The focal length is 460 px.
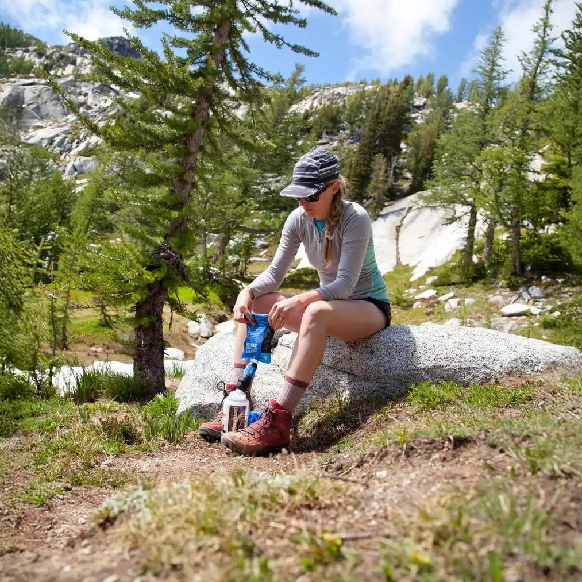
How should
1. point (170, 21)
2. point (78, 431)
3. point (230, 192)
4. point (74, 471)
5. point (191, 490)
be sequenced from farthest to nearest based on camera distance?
point (230, 192) > point (170, 21) > point (78, 431) > point (74, 471) > point (191, 490)

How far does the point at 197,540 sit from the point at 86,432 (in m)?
3.40

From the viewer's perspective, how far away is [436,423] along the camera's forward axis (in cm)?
353

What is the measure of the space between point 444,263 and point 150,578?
33.8 m

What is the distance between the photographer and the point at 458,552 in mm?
1788

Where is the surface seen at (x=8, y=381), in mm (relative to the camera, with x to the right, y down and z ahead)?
(-4219, 1351, 6928)

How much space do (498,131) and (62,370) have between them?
2437cm

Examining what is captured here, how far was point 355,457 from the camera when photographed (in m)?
3.34

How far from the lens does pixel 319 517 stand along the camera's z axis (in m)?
2.31

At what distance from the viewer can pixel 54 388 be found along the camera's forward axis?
7626 millimetres

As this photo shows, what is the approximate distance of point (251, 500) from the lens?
2388 mm

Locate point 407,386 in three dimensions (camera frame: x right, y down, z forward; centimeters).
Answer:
(121, 100, 488)

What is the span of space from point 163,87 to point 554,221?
2492 centimetres

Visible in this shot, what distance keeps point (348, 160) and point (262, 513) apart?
5947 centimetres

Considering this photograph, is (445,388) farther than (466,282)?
No

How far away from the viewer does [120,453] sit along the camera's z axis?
15.0 ft

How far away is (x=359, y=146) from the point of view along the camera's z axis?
5623 centimetres

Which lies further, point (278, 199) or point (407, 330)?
point (278, 199)

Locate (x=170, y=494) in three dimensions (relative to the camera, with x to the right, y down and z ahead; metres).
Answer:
(-0.64, 1.08, 2.48)

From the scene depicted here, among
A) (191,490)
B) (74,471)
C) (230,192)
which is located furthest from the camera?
(230,192)

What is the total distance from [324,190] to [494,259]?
2750cm

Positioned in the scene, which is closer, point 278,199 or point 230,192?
point 230,192

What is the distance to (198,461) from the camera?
4.22m
